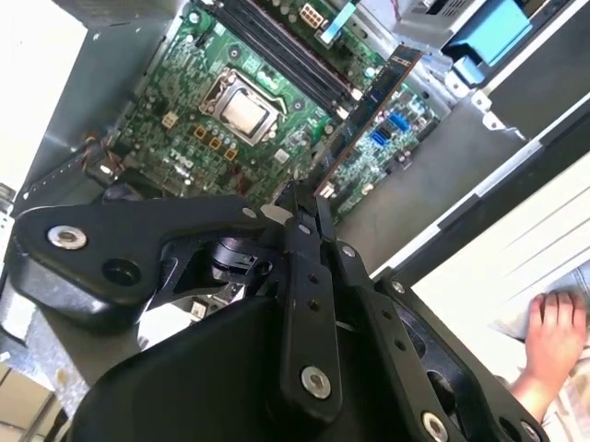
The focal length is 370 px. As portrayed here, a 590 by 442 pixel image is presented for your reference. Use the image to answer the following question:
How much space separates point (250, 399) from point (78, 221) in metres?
0.048

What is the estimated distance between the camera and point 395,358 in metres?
0.075

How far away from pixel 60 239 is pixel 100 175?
0.312 metres

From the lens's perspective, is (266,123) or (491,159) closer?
(491,159)

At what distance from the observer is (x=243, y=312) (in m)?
0.079

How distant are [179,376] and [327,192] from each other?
339 mm

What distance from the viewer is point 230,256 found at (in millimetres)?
104

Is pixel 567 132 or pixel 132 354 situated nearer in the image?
pixel 132 354

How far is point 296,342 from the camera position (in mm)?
69

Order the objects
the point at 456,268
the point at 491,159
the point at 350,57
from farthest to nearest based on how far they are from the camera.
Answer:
the point at 456,268 > the point at 350,57 > the point at 491,159

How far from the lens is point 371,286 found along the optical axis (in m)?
0.112

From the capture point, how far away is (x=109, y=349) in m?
0.064

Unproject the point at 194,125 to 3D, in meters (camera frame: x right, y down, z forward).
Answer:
(-0.101, -0.096, 0.370)

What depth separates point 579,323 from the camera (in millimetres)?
692

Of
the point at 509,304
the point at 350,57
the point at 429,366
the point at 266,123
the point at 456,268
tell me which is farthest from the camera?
the point at 509,304

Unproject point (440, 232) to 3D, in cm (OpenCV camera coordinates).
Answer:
(10.0, 0.8, 24.9)

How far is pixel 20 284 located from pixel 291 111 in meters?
0.323

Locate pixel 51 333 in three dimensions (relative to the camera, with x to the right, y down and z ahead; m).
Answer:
(-0.042, 0.020, 0.062)

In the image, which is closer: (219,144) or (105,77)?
(105,77)

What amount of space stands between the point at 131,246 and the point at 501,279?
0.526 m

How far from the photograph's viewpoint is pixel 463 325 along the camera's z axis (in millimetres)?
533

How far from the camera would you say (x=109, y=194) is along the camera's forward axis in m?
0.301

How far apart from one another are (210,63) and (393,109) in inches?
7.08
